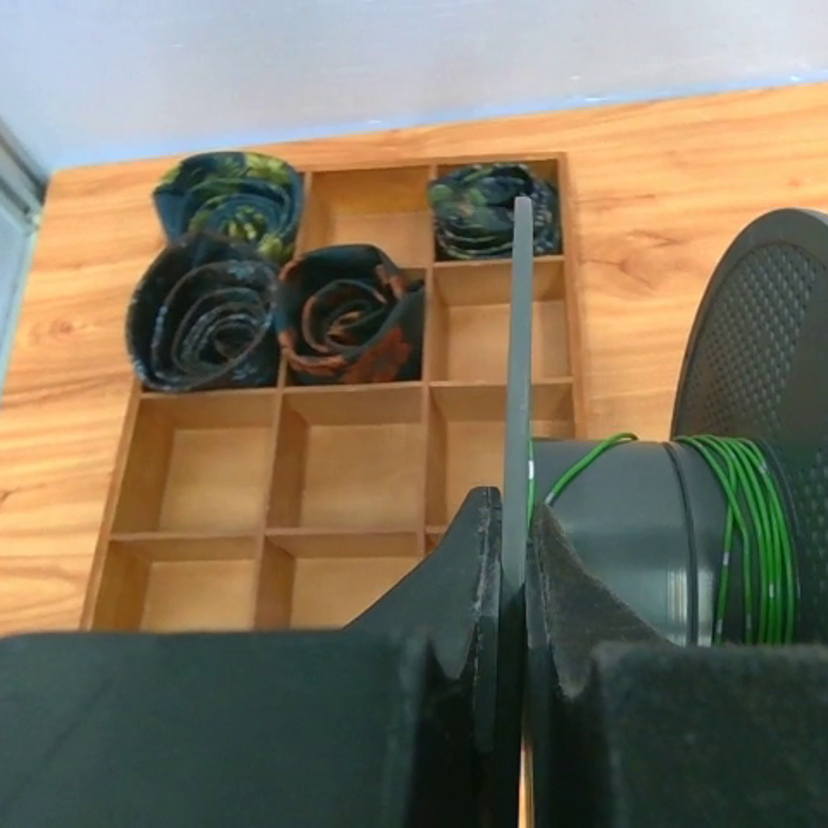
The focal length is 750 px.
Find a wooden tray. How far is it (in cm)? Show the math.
Location: (288, 490)
Edge pixels: (131, 401), (581, 386)
Apparent size = √((581 − 131)² + (401 − 386)²) = 450 px
Actual size ≈ 25.8 cm
Depth = focal length × actual size ÷ apparent size = 750 × 25.8 ÷ 450 = 43.0 cm
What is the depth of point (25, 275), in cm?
57.3
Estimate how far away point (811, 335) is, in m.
0.16
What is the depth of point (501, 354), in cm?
47.8
